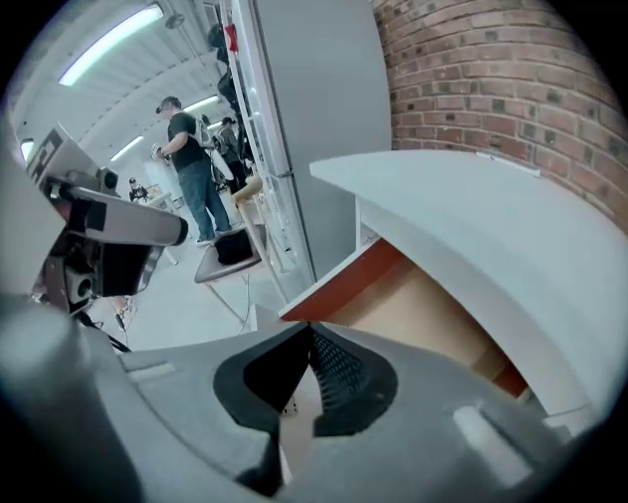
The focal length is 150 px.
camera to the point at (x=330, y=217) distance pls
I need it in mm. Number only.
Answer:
674
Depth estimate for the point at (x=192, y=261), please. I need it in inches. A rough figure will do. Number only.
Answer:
60
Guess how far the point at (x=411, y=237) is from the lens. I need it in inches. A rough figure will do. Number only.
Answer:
5
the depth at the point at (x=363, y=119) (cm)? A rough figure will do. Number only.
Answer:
47
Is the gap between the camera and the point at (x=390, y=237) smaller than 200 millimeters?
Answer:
yes
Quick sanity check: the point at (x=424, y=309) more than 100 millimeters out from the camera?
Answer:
yes
